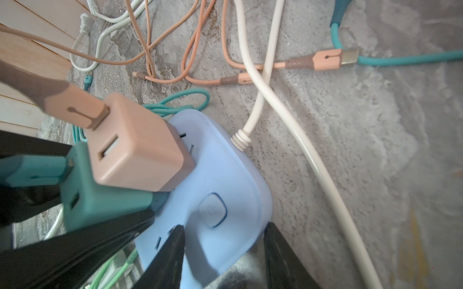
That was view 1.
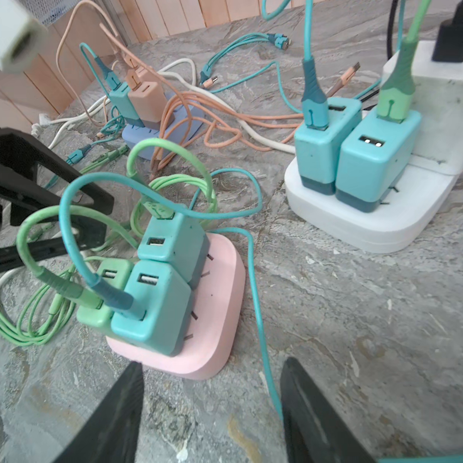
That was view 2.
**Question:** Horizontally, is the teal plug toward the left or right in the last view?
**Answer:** left

